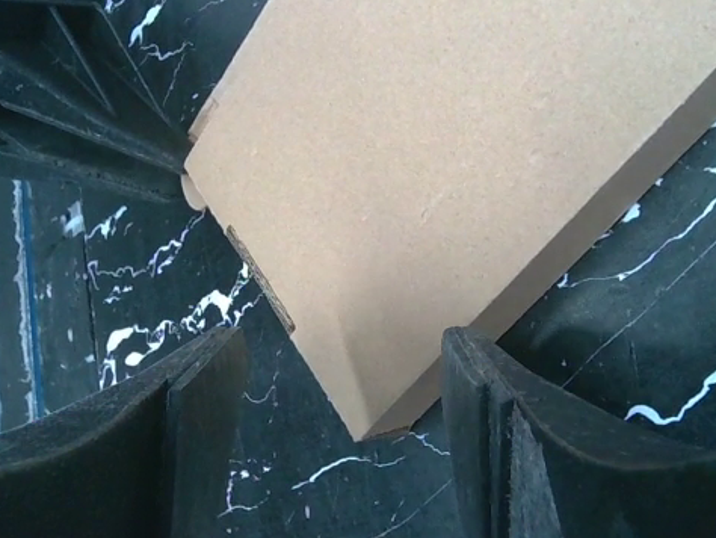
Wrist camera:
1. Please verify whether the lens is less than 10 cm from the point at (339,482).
No.
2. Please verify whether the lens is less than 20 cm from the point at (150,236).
No.
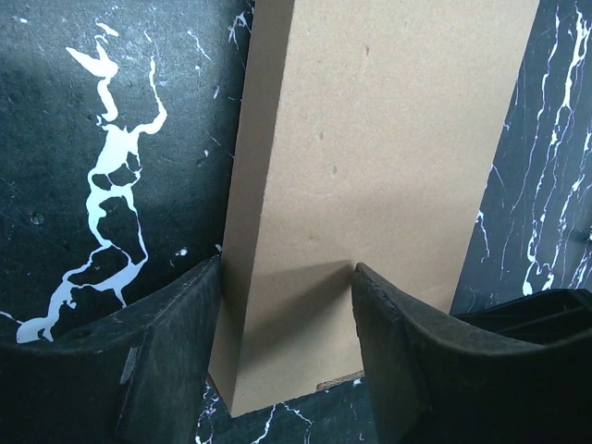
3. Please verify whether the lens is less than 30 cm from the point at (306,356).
Yes.
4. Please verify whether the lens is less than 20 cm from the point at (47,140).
Yes.
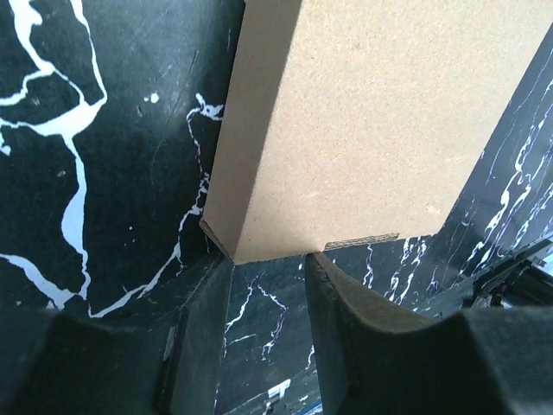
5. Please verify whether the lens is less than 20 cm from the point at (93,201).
Yes.
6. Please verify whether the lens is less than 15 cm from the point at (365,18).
Yes.
